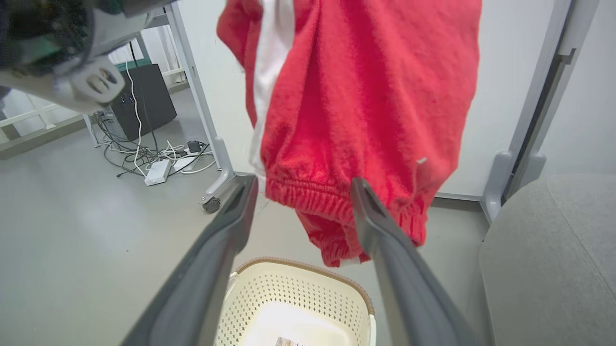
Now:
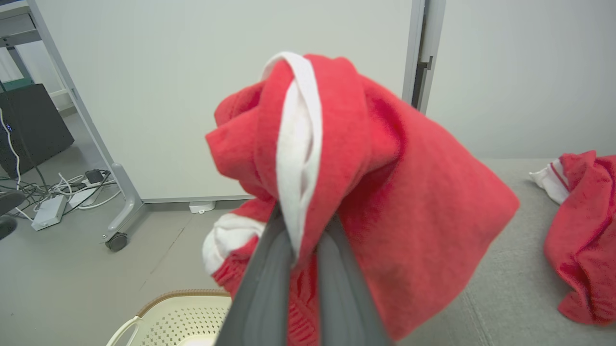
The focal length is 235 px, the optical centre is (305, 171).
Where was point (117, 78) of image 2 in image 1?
[232, 59]
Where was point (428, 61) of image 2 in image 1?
[568, 54]
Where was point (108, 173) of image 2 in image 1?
[205, 145]
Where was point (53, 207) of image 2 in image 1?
[161, 168]
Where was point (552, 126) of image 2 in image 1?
out of view
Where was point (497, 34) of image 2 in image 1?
out of view
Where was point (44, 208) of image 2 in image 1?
[154, 168]
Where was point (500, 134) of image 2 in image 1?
out of view
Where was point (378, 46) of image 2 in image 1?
[508, 34]
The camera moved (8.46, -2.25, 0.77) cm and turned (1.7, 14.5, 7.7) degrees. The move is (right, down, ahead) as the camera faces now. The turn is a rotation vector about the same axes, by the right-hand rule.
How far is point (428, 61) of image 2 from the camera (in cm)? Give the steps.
Match in image 1: (568, 54)
Lens distortion: too large to triangulate
Depth by eye ≈ 60.3 cm
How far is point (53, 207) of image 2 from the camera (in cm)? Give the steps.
Match in image 1: (161, 168)
Lens distortion: too large to triangulate
Depth by eye ≈ 98.9 cm
